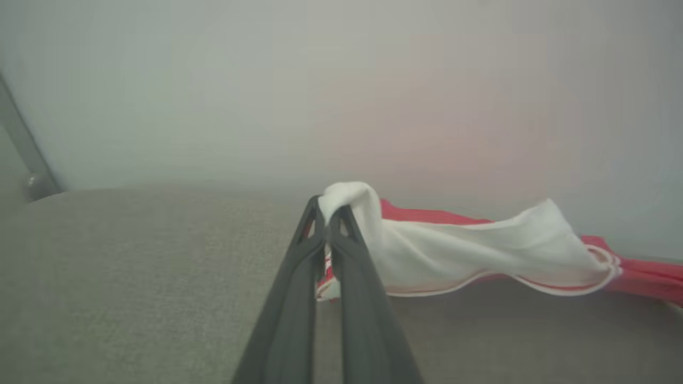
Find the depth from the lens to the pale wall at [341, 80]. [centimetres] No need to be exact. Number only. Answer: 37
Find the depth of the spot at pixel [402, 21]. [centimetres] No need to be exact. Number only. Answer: 33
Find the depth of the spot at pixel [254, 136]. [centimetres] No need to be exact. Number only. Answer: 42
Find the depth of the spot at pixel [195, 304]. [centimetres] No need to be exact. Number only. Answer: 21
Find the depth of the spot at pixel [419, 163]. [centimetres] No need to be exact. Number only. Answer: 43
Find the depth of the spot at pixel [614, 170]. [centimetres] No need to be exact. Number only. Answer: 42
